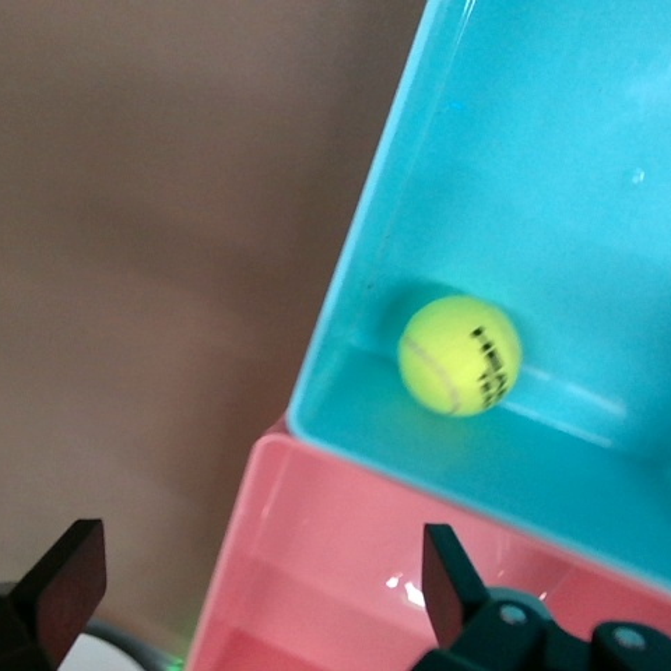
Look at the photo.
**narrower than 40 millimeters, the yellow-green tennis ball?**
No.

**Could you tell me how far apart the blue bin at x=559, y=175 and the yellow-green tennis ball at x=460, y=345 really are in mm?**
distance from the blue bin at x=559, y=175 to the yellow-green tennis ball at x=460, y=345 is roughly 112 millimeters

**How far away does the yellow-green tennis ball sit from the point where this was shot in mm?**
The depth of the yellow-green tennis ball is 287 millimeters.

**distance from camera to the blue bin in mm?**
Relative to the camera, the blue bin sits at a depth of 298 millimeters.

